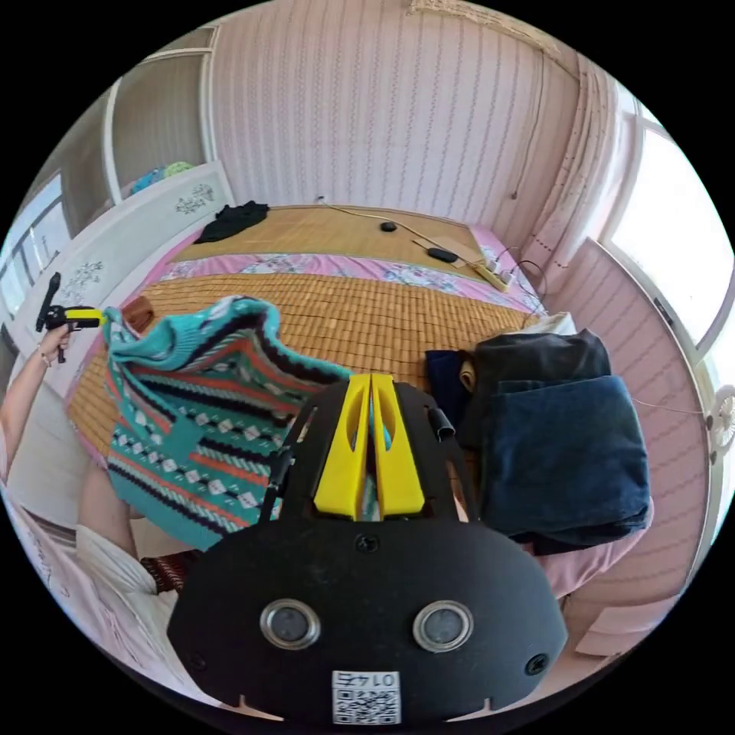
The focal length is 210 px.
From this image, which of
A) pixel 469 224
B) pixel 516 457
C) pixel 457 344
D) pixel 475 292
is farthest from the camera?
pixel 469 224

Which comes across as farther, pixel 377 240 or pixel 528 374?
pixel 377 240

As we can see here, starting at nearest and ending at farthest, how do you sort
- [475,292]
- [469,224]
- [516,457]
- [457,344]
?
[516,457], [457,344], [475,292], [469,224]

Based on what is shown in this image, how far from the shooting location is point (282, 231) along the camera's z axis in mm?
1013

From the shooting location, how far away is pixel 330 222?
109.9 centimetres

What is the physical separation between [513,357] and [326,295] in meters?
0.576

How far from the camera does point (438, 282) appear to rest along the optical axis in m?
0.780

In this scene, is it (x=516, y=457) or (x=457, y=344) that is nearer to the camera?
(x=516, y=457)

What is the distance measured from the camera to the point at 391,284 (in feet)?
2.439

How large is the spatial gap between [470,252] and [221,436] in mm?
1344

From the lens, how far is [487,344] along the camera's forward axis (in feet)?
1.469

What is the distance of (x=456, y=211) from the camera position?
131.1 cm

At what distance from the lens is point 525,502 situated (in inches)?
9.57

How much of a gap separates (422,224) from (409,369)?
3.897 feet

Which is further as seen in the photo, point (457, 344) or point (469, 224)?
point (469, 224)

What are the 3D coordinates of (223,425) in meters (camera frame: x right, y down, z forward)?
(-0.297, 0.104, 0.376)

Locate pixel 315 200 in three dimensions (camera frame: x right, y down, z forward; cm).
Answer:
(-42.1, -137.2, 133.3)

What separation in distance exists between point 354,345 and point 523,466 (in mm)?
467

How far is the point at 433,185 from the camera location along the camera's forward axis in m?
1.188

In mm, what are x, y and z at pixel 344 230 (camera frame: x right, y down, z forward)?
(-131, -800, 1031)

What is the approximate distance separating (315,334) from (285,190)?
1.586 meters

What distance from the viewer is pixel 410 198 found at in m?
1.293

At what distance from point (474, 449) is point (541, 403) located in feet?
0.560
